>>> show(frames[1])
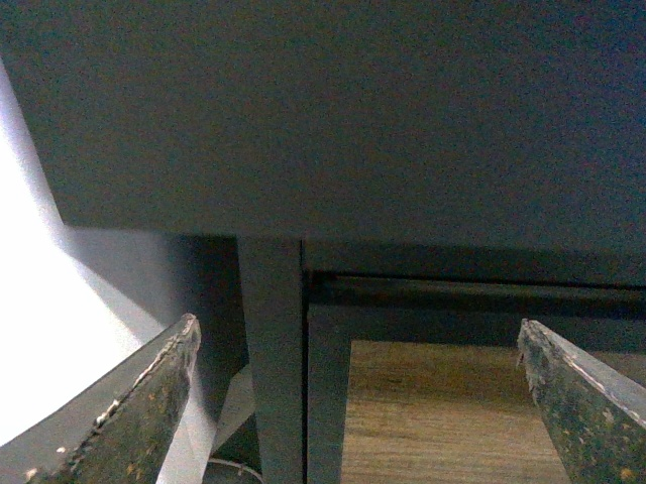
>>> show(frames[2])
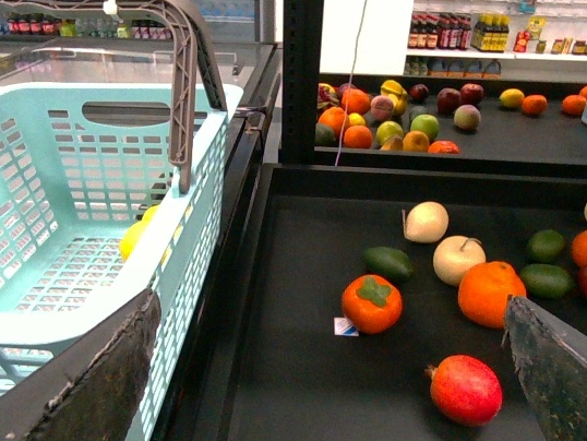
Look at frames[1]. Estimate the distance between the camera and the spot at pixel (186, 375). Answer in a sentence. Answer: It's about 93 mm away.
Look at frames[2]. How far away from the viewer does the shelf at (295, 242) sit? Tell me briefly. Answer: Depth: 832 mm.
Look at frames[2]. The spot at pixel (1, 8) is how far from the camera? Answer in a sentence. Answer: The camera is 281 mm from the spot at pixel (1, 8).
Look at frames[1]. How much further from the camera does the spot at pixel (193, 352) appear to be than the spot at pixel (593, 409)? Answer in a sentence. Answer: It's 21 mm farther away.
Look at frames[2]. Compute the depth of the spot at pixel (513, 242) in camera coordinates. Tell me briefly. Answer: Estimated at 859 mm.
